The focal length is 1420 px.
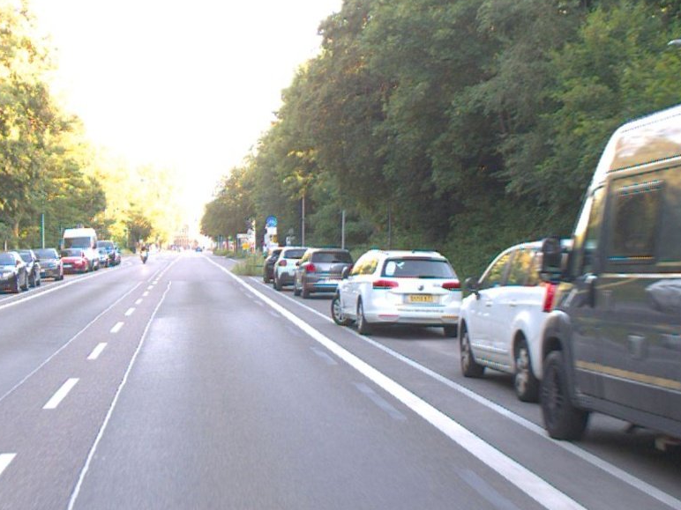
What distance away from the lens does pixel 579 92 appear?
33.7 metres

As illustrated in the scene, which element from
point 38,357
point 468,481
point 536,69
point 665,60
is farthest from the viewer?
point 536,69

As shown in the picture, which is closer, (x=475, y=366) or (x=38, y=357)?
(x=475, y=366)

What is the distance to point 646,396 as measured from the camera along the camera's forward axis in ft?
32.2

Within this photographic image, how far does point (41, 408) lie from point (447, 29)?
30756 mm

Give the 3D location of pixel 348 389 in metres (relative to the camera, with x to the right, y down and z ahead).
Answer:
(0.08, 1.39, 15.43)

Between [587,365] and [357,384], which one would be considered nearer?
[587,365]

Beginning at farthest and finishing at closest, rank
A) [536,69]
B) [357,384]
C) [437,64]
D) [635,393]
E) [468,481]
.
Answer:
[437,64] > [536,69] > [357,384] > [635,393] > [468,481]

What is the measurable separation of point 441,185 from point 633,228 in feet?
139

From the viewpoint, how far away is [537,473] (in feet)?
33.2

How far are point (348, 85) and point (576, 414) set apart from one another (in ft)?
147

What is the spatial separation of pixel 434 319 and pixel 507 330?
30.3 feet

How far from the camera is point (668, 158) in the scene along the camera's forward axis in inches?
385

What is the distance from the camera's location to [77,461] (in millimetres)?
10104

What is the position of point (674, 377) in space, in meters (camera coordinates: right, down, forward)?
(2.15, 0.75, 9.41)

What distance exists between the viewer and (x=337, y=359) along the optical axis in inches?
773

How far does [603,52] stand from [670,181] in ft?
82.7

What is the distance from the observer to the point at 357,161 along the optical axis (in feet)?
184

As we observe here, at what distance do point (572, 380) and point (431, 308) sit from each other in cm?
1325

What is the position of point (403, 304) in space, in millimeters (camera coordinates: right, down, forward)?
(1073, 814, 24786)

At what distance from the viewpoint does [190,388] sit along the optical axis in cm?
1532

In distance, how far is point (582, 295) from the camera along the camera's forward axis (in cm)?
1143

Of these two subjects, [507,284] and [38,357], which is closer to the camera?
[507,284]
